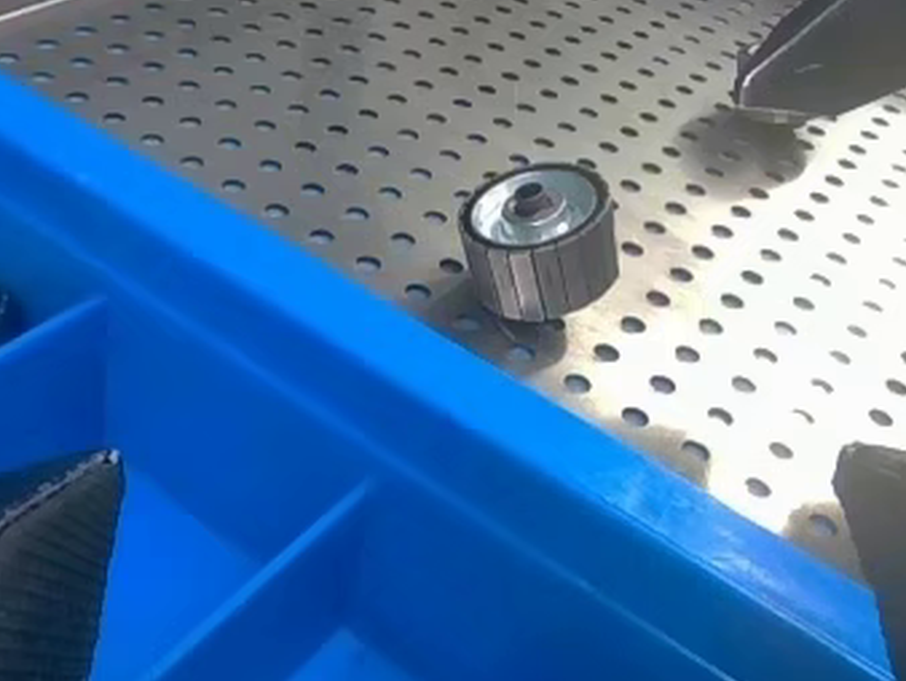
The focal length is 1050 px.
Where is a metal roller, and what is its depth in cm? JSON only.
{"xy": [540, 226], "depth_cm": 24.4}
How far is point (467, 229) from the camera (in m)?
0.24
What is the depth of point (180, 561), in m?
0.18
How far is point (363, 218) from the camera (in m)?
0.28
